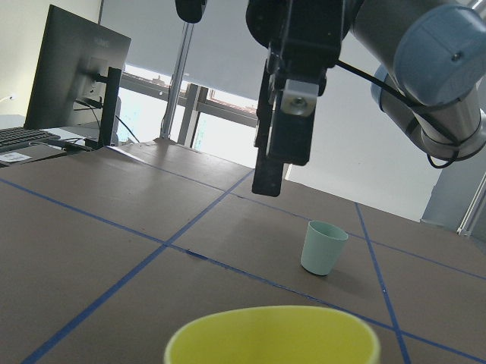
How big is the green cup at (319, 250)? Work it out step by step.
True size ≈ 10.0 cm
Endpoints: (310, 271), (331, 224)
Size in pixels = √((331 - 310)² + (271 - 224)²) = 51 px
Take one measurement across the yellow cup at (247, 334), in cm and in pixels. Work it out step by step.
True size ≈ 8.0 cm
Endpoints: (174, 334), (375, 334)
Size in pixels = 375 - 174 = 201 px
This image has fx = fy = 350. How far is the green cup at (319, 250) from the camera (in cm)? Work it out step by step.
Distance from the camera = focal length × true size / size in pixels = 350 × 10.0 / 51 = 68.6 cm
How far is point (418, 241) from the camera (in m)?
1.060
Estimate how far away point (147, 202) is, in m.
0.771
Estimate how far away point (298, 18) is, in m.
0.186
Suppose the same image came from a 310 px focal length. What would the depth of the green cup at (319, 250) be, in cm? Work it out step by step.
Distance from the camera = focal length × true size / size in pixels = 310 × 10.0 / 51 = 60.8 cm
